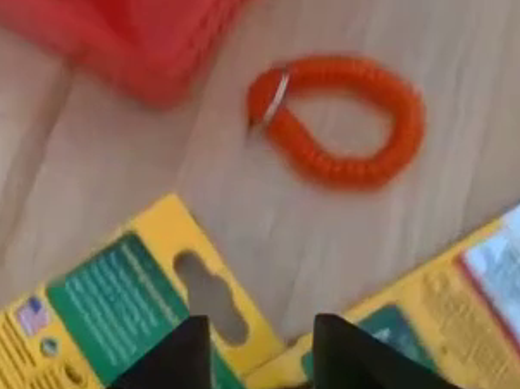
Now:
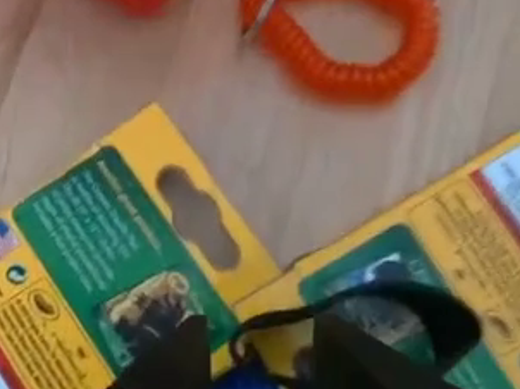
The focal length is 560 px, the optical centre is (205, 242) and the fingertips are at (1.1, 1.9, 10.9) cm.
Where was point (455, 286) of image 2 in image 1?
[440, 360]
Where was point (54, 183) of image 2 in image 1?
[83, 264]
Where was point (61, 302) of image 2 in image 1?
[89, 373]
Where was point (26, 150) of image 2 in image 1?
[55, 231]
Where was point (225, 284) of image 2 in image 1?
[235, 357]
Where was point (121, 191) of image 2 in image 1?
[142, 273]
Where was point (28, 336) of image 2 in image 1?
out of view
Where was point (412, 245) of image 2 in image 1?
[402, 322]
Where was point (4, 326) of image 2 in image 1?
out of view
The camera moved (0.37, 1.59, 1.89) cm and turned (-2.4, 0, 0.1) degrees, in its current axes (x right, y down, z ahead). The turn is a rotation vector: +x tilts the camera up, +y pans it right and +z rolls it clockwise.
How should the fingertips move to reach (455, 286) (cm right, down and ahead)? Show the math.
Same point in image 1: (440, 360)
Lens distortion: small
Without the rotation = (440, 360) rotated by (2.4, 0, -0.1) degrees = (438, 335)
Disparity in y = 335 - 286 = 49 px
Pixels from centre = 335 - 242 = 93 px
Depth = (focal length * move down - pixels from centre * move ahead) / disparity = (560 * 1.59 - 93 * 1.89) / 49 = (890.4 - 175.77) / 49 = 714.63 / 49 = 14.6 cm
Right of the camera = (x - centre x) * depth / focal length = (455 - 205) * 14.6 / 560 = 6.5 cm
Down from the camera = (y - centre y) * depth / focal length = (286 - 242) * 14.6 / 560 = 1.1 cm
Offset = (right, down, depth) - fingertips = (6.5, 1.1, 14.6) - (1.1, 1.9, 10.9) = (5.4, -0.8, 3.7) cm
Between the fingers? no
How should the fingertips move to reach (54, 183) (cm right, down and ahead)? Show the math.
Same point in image 1: (83, 264)
Lens distortion: small
Without the rotation = (83, 264) rotated by (2.4, 0, -0.1) degrees = (83, 241)
Disparity in y = 241 - 183 = 58 px
Pixels from centre = 241 - 242 = -1 px
Depth = (focal length * move down - pixels from centre * move ahead) / disparity = (560 * 1.59 - (-1) * 1.89) / 58 = (890.4 - (-1.89)) / 58 = 892.29 / 58 = 15.4 cm
Right of the camera = (x - centre x) * depth / focal length = (54 - 205) * 15.4 / 560 = -4.2 cm
Down from the camera = (y - centre y) * depth / focal length = (183 - 242) * 15.4 / 560 = -1.6 cm
Offset = (right, down, depth) - fingertips = (-4.2, -1.6, 15.4) - (1.1, 1.9, 10.9) = (-5.3, -3.5, 4.5) cm
Between the fingers? no
